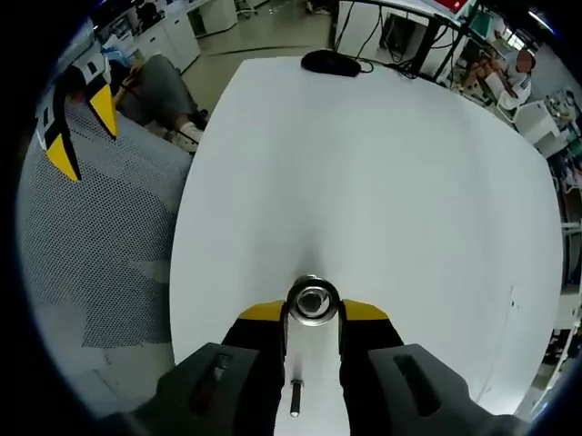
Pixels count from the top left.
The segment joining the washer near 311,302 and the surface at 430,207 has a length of 21.0 centimeters.
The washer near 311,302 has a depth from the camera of 12.4 centimeters.
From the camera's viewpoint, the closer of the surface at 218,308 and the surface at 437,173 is the surface at 218,308.
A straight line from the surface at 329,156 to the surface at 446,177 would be 19.1 centimeters long.
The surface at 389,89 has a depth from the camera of 28.2 centimeters.
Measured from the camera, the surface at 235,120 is 26.3 centimeters away.
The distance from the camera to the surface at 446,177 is 23.4 centimeters.
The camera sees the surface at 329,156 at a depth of 24.2 centimeters.
